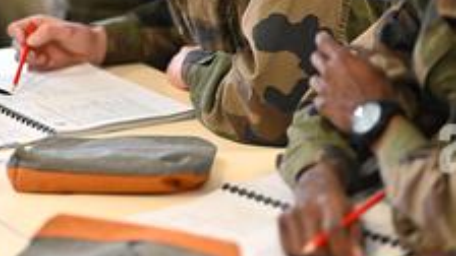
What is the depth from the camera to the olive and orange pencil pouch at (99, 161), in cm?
235.2
